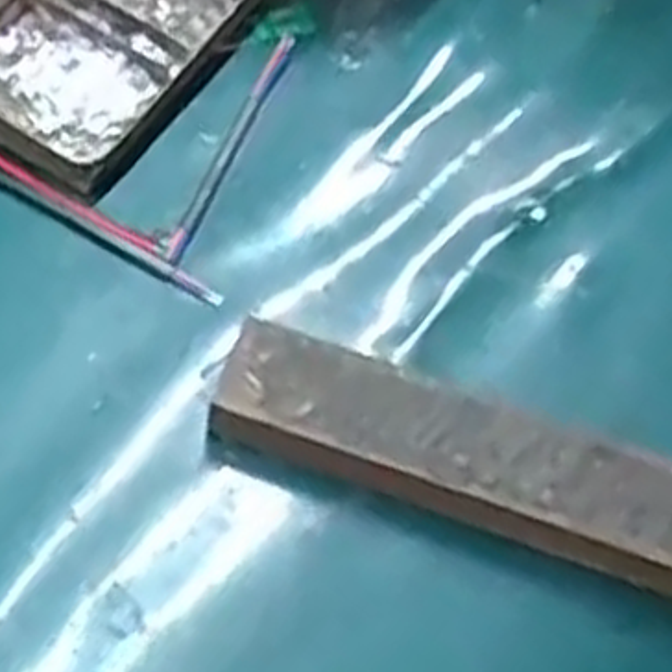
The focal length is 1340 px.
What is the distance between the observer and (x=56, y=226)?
0.419 metres

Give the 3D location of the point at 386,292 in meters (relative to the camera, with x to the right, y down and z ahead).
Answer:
(0.015, -0.013, 0.420)

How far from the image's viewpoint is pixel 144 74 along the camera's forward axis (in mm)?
443

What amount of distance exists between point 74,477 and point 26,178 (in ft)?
0.354

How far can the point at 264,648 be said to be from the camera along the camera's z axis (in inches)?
13.87

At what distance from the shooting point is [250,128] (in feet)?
1.467

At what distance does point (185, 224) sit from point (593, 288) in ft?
0.421

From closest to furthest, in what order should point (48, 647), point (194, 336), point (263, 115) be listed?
point (48, 647), point (194, 336), point (263, 115)

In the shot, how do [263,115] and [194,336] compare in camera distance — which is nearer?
[194,336]

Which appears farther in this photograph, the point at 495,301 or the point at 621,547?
the point at 495,301

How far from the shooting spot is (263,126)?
449 millimetres

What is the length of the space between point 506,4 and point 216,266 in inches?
6.08

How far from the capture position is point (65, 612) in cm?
35.5

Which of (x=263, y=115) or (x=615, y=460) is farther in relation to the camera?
(x=263, y=115)

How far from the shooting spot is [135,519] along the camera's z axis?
1.223 ft

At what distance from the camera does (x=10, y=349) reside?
0.397m

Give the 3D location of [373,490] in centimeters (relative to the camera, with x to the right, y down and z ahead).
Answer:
(1.0, 4.3, 38.0)

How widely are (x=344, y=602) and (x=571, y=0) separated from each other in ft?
0.833

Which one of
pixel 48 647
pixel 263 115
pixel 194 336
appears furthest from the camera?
pixel 263 115

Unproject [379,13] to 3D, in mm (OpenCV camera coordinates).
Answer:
(15, -115, 486)

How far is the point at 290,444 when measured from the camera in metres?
0.378

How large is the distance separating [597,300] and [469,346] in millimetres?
44
